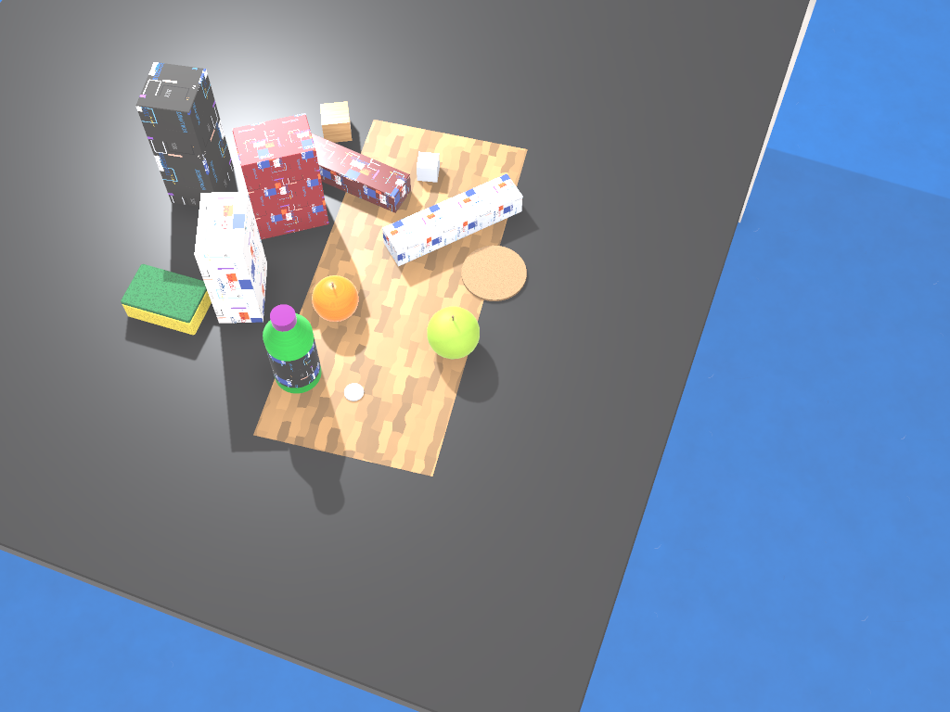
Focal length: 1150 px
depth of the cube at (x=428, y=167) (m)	1.61
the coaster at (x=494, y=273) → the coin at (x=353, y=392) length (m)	0.26
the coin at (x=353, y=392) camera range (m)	1.46
